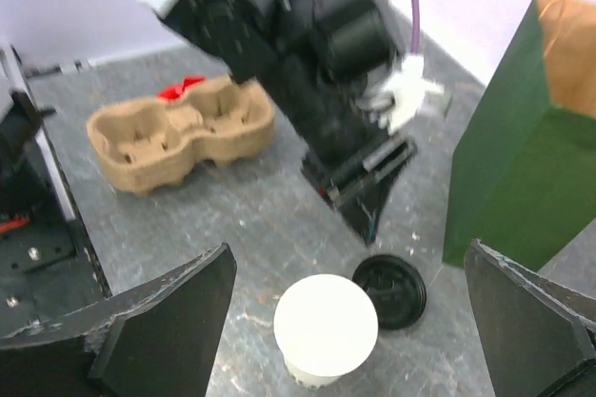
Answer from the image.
Which is in closer range of the fingertips, the black lid or the white paper cup?
The white paper cup.

